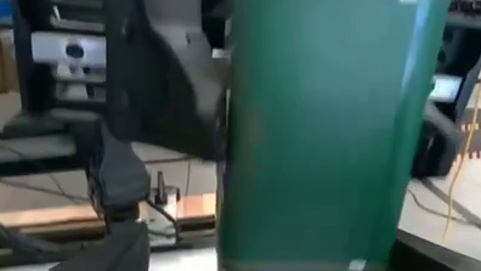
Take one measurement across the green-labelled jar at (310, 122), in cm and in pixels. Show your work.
Real span ≈ 4.0 cm
Edge pixels: (229, 117), (419, 130)
Span in pixels = √((419 - 229)² + (130 - 117)²) = 190 px
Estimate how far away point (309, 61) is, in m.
0.076
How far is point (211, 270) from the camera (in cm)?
60.0
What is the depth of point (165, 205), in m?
0.721
